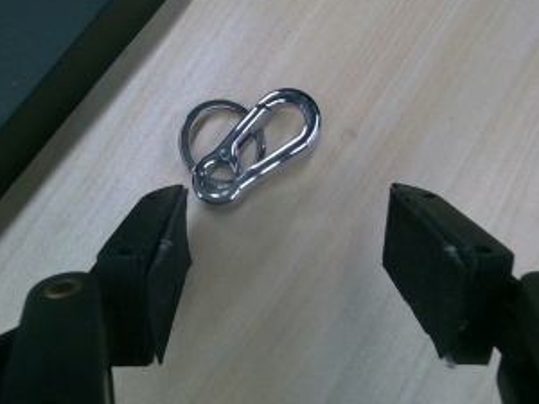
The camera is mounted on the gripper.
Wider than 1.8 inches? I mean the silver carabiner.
No.
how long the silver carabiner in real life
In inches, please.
1.9 inches.
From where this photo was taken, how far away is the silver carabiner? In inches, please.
5.0 inches.
